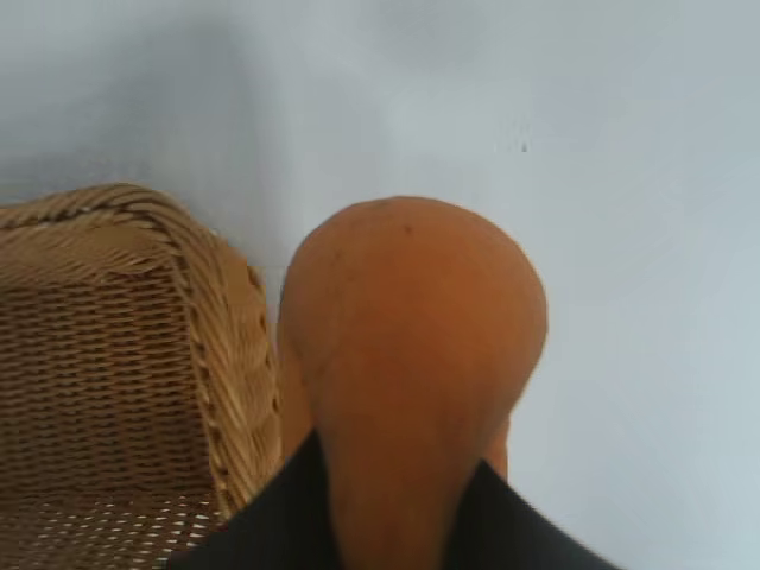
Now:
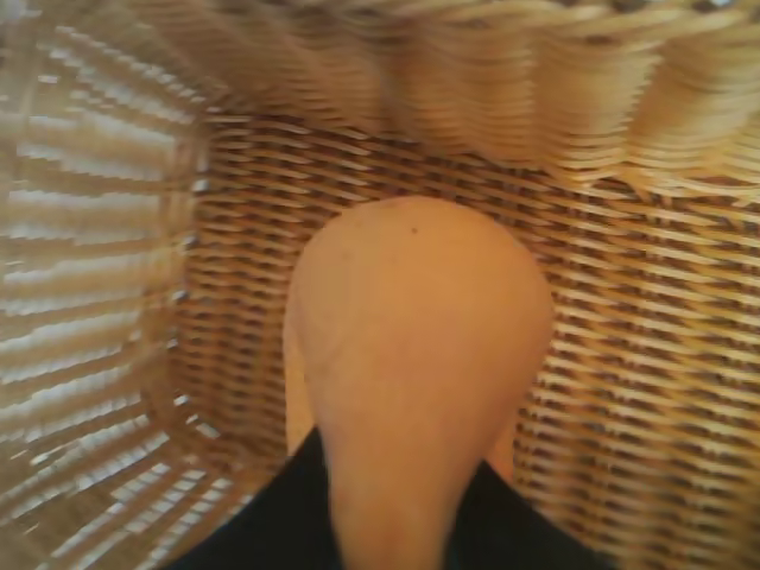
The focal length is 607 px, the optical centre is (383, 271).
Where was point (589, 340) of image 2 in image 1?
[140, 360]
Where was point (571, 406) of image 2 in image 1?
[145, 399]
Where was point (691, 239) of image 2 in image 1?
[161, 289]
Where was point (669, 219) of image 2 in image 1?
[147, 283]
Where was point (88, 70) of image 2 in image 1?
out of view
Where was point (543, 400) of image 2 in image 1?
[131, 402]
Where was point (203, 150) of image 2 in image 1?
out of view
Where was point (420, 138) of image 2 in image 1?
[18, 283]
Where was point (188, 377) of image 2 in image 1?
out of view
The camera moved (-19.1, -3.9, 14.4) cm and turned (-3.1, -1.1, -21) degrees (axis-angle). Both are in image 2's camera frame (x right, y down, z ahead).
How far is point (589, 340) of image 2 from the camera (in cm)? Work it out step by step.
Same point in image 1: (140, 360)
Lens distortion: small
Without the rotation = (140, 360) rotated by (3.1, 1.1, 21) degrees = (144, 237)
Parallax in x = 144 - 589 = -445 px
Pixels from centre = 144 - 383 = -239 px
Depth = (focal length * move right - pixels from centre * move ahead) / parallax = (607 * (-19.1) - (-239) * 14.4) / (-445) = (-11593.7 - (-3441.6)) / (-445) = -8152.1 / (-445) = 18.3 cm
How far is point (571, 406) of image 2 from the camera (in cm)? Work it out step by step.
Same point in image 1: (145, 399)
Lens distortion: small
Without the rotation = (145, 399) rotated by (3.1, 1.1, 21) degrees = (136, 275)
Parallax in x = 136 - 571 = -435 px
Pixels from centre = 136 - 383 = -247 px
Depth = (focal length * move right - pixels from centre * move ahead) / parallax = (607 * (-19.1) - (-247) * 14.4) / (-435) = (-11593.7 - (-3556.8)) / (-435) = -8036.9 / (-435) = 18.5 cm
